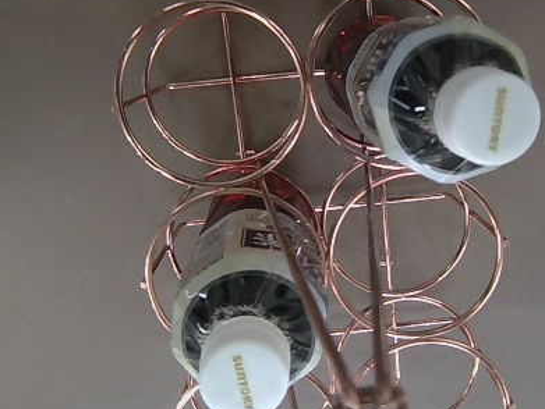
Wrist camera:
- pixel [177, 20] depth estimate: 39.8 cm.
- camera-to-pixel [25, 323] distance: 46.2 cm.
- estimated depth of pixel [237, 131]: 41.7 cm.
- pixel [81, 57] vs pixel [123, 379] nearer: Pixel [81, 57].
